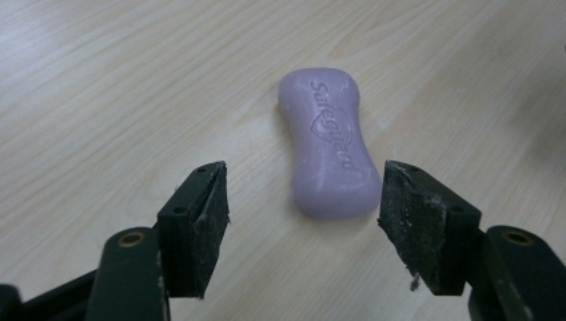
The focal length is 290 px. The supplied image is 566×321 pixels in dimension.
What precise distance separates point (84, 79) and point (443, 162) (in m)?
0.244

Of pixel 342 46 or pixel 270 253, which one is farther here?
pixel 342 46

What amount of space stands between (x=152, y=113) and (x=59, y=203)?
0.234 feet

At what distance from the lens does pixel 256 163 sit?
179mm

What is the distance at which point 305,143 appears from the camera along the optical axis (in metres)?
0.158

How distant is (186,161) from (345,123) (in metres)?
0.096

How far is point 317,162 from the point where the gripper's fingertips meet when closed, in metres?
0.040

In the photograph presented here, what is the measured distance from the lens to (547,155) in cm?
21.3

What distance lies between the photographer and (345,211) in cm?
15.4

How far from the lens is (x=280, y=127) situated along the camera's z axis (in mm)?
191

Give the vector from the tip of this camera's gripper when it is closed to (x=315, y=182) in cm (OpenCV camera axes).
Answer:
(0.7, 0.4, 3.7)

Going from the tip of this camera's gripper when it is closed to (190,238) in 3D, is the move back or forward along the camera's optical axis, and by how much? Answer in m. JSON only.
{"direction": "back", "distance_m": 0.046}

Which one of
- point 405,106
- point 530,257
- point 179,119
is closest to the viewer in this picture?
point 530,257

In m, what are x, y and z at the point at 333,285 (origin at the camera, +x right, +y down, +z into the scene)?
(0.027, 0.068, 0.159)

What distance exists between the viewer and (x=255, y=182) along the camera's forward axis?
175 mm

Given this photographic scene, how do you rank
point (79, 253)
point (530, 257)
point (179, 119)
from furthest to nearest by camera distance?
point (179, 119) > point (79, 253) > point (530, 257)

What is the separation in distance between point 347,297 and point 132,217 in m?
0.125

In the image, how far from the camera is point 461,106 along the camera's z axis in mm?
219

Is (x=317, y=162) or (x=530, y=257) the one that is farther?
(x=317, y=162)

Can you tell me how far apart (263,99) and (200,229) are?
137 mm

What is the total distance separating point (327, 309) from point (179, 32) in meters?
0.205

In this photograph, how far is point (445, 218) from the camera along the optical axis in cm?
6.9

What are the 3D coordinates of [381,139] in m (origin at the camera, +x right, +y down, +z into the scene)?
(0.067, -0.014, 0.198)

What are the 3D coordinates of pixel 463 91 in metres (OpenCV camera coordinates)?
(0.141, -0.054, 0.225)

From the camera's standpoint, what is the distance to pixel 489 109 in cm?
22.2

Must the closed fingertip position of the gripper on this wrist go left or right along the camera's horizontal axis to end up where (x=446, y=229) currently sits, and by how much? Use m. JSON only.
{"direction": "right", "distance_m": 0.030}

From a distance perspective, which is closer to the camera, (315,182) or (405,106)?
(315,182)
